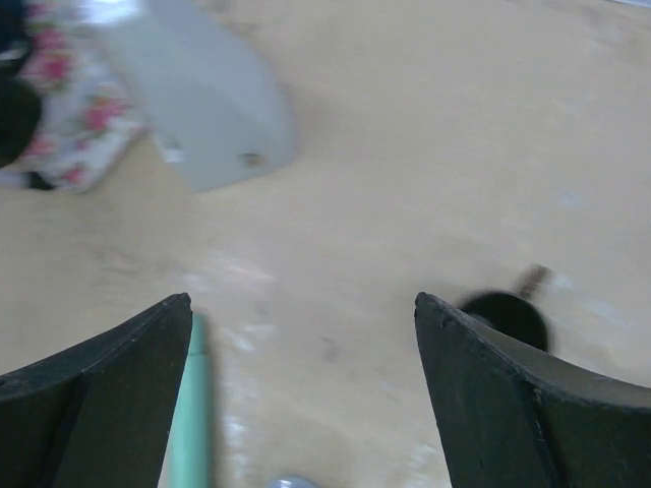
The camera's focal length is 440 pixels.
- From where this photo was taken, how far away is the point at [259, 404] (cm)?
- I'd estimate 37.8 cm.
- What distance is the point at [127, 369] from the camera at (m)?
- Somewhere near 0.094 m.
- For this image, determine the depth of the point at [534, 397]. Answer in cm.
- Maybe 7.4 cm.
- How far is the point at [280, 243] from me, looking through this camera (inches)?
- Estimated at 15.6 in.
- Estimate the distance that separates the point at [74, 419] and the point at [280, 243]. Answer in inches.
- Roughly 12.8 in in a straight line.
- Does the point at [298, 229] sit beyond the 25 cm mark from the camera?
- yes
